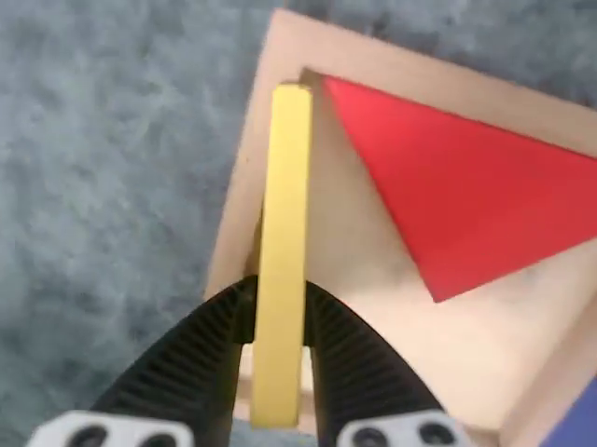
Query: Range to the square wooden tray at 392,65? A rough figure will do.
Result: About 9 cm.
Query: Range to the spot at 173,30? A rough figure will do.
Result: About 10 cm.
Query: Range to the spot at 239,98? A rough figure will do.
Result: About 11 cm.
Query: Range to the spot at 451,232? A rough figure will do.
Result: About 11 cm.
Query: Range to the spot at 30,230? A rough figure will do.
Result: About 13 cm.
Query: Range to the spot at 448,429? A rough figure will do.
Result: About 7 cm.
